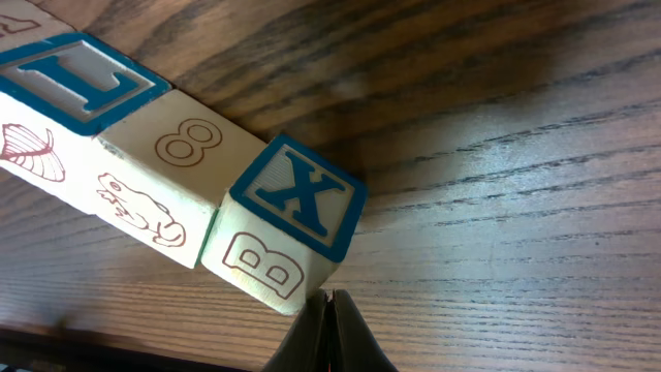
### Is the camera more than 0.07 meters away from the spot at pixel x=90, y=23? True or false?
True.

### Is the camera more than 0.044 meters away from the spot at pixel x=419, y=173? True or false?
True.

### Is the camera more than 0.04 meters away from the spot at pixel x=70, y=151? True or false?
True.

### Is the camera more than 0.03 meters away from the spot at pixel x=296, y=28? True or false?
True.

### Is the camera more than 0.1 meters away from the spot at pixel x=541, y=53? True or false?
False.

### Is the camera more than 0.1 meters away from the spot at pixel x=241, y=279? True or false?
False.

### How far does the spot at pixel x=480, y=274 lie from the point of view of this shot?
0.106 meters.

### Estimate the distance that separates the spot at pixel x=541, y=53 and the spot at pixel x=419, y=173.
0.038 meters.

